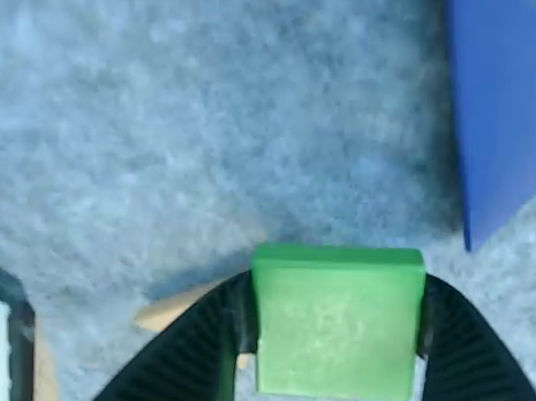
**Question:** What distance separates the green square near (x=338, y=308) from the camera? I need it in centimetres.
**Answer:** I'd estimate 11.2 cm.

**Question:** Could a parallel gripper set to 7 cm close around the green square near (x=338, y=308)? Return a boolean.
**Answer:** true

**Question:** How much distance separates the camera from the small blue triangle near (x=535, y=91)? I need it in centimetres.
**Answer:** About 10.3 cm.

